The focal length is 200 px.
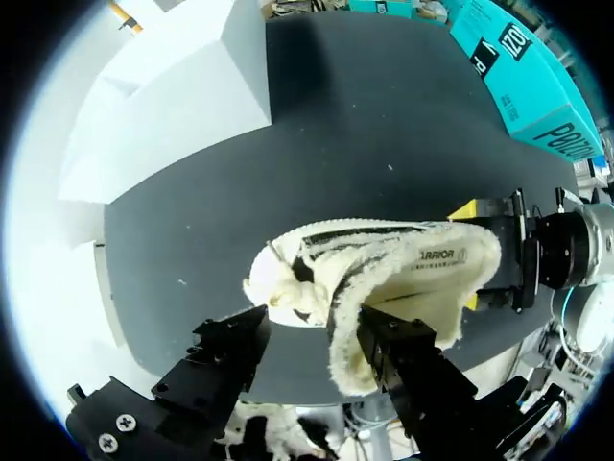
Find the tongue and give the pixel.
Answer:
(352, 322)

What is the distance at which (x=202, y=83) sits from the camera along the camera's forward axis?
11.1 centimetres

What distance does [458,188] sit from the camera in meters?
0.198

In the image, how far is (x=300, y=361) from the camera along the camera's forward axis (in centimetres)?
21.4

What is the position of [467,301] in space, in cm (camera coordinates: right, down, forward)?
(16.1, 6.7, 15.7)

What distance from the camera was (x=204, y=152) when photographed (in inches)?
8.59

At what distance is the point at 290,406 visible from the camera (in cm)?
21.7

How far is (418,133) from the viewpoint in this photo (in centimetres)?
20.1

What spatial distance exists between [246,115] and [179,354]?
13.61 inches

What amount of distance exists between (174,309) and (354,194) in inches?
11.11

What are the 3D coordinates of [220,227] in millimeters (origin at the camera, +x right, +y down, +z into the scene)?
(-107, -10, 217)

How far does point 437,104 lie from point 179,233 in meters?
0.389

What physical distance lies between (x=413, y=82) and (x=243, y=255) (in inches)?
12.78

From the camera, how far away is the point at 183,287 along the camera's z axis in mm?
222

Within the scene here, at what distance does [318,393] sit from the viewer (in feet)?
0.702
